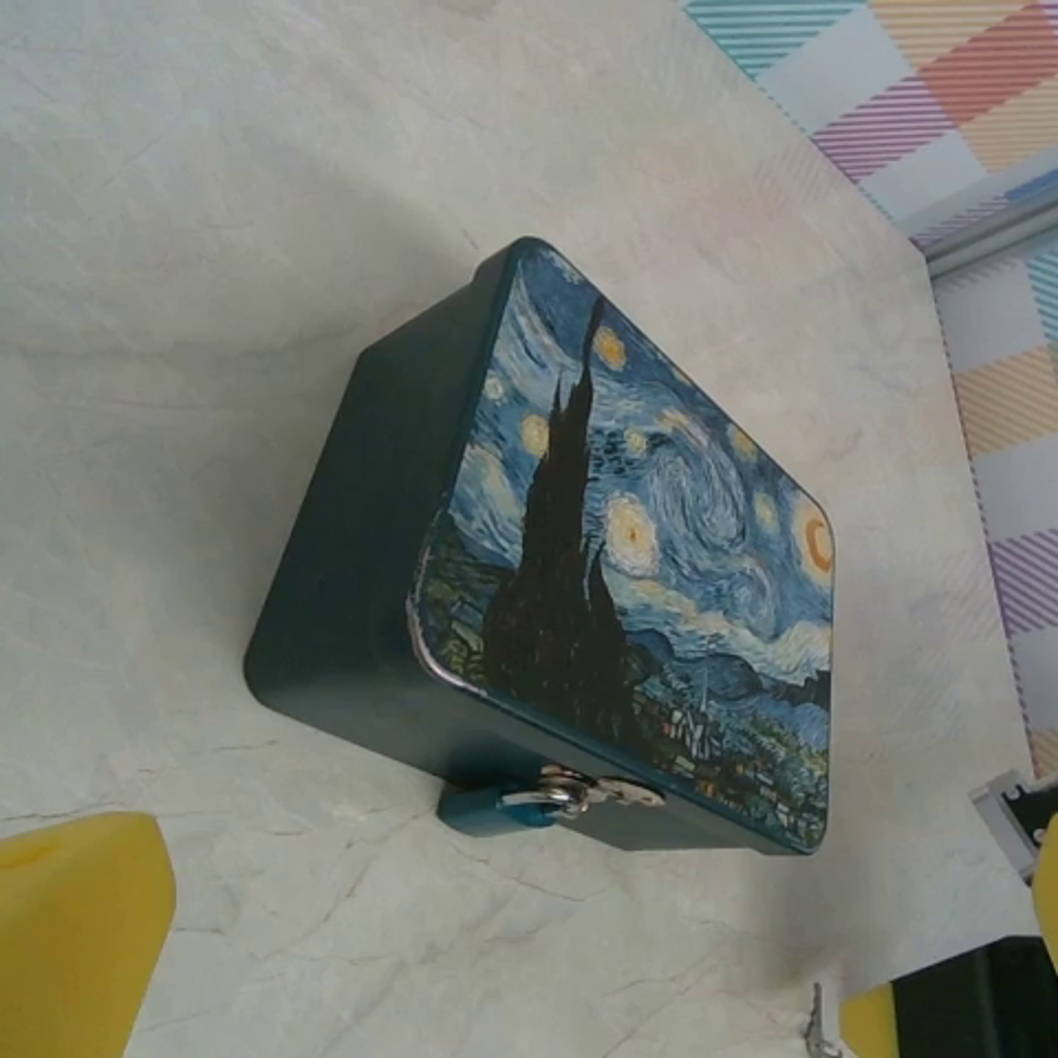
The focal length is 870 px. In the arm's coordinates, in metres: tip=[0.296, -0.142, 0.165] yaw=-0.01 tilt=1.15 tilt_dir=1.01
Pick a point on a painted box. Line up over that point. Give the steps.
Painted box: at (631, 530)
Where the gripper would land: (62, 898)
Error right in the picture ≈ 0.093 m
Error up in the picture ≈ 0.094 m
Picture right, in the arm's axes = (cos(yaw), sin(yaw)) = (cos(-0.01), sin(-0.01)) = (1.000, -0.010)
Picture up, in the arm's axes = (-sin(yaw), cos(yaw)) = (0.010, 1.000)
Move = error right · picture right + error up · picture up = 0.093 · (1.000, -0.010) + 0.094 · (0.010, 1.000) = (0.094, 0.093) m
Target = tip + move = (0.296, -0.142) + (0.094, 0.093) = (0.390, -0.049) m
Distance to move = √(0.094² + 0.093²) = 0.132 m
Lined up before the move (within 0.02 m)? 0.132 ≥ 0.02, so no
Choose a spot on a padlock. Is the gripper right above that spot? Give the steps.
Padlock: at (494, 807)
Where the gripper would land: (62, 898)
Error right in the picture ≈ 0.099 m
Error up in the picture ≈ 0.027 m
Picture right, in the arm's axes = (cos(yaw), sin(yaw)) = (cos(-0.01), sin(-0.01)) = (1.000, -0.010)
Picture up, in the arm's axes = (-sin(yaw), cos(yaw)) = (0.010, 1.000)
Move = error right · picture right + error up · picture up = 0.099 · (1.000, -0.010) + 0.027 · (0.010, 1.000) = (0.099, 0.026) m
Target = tip + move = (0.296, -0.142) + (0.099, 0.026) = (0.395, -0.116) m
Distance to move = √(0.099² + 0.026²) = 0.102 m
Lined up (within 0.02 m)? 0.102 ≥ 0.02, so no
